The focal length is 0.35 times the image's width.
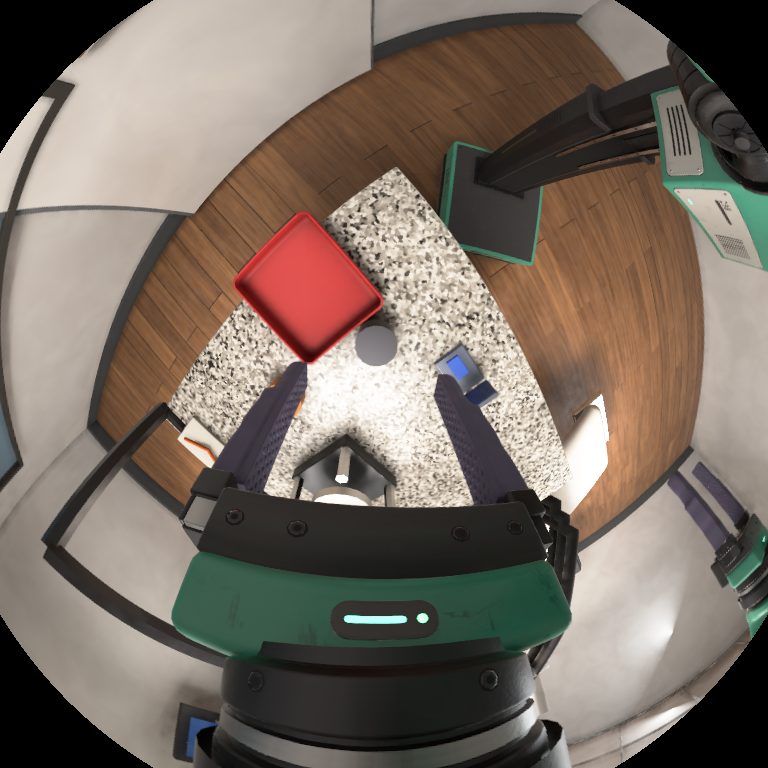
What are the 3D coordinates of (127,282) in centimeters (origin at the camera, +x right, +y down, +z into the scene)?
(-135.4, -53.6, 89.1)

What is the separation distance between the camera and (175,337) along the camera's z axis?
1.194m

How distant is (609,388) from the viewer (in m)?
1.468

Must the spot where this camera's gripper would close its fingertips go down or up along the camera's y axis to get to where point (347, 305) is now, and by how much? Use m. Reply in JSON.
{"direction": "up", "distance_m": 0.088}

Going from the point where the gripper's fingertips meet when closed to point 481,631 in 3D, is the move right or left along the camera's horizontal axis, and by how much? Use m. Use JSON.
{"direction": "right", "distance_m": 0.025}

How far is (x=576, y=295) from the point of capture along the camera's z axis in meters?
1.184

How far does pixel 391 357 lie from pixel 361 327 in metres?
0.049

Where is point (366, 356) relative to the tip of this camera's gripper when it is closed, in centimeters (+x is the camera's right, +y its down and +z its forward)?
(-1.2, -2.8, 13.2)

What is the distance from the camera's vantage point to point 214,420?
0.368m

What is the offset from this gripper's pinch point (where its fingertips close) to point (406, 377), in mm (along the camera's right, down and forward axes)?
(37, -6, 181)

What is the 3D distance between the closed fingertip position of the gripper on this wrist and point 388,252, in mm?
183

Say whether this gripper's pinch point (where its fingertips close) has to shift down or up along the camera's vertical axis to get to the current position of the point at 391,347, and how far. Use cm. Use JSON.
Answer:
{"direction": "up", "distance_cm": 3.8}

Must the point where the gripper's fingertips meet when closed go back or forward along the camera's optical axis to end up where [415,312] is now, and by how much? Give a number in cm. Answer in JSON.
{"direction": "forward", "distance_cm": 14.4}

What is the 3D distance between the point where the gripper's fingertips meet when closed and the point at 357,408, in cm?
20.4

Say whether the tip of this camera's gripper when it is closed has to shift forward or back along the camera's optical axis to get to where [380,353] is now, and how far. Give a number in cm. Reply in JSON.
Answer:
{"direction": "forward", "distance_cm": 13.1}

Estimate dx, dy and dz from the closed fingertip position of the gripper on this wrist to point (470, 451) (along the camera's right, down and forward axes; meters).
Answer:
(0.044, 0.031, -0.061)

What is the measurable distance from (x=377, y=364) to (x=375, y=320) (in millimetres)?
52

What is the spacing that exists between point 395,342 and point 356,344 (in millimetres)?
43

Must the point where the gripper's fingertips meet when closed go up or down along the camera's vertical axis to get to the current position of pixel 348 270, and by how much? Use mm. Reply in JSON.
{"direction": "up", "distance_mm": 125}

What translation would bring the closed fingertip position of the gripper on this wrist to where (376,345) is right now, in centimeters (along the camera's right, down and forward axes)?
(-0.1, -4.0, 12.7)
